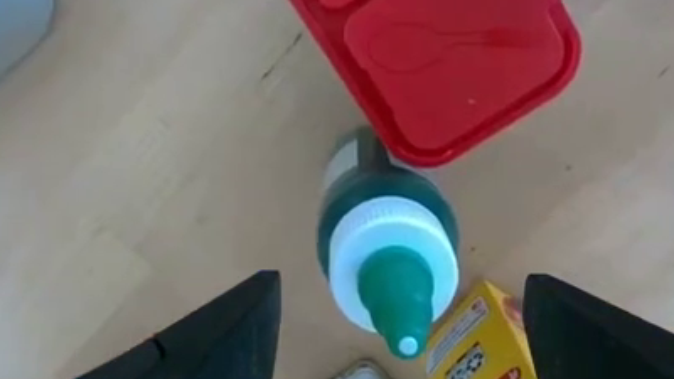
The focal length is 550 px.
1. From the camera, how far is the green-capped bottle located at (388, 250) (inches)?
Approx. 4.2 inches
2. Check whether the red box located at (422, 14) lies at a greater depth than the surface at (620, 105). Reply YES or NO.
NO
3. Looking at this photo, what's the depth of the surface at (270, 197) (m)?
Approx. 0.208 metres
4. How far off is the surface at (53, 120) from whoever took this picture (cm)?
Approx. 20.1 centimetres
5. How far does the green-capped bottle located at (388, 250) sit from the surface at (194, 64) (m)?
Approx. 0.120 metres
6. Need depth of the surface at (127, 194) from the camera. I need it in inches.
Approx. 8.2 inches
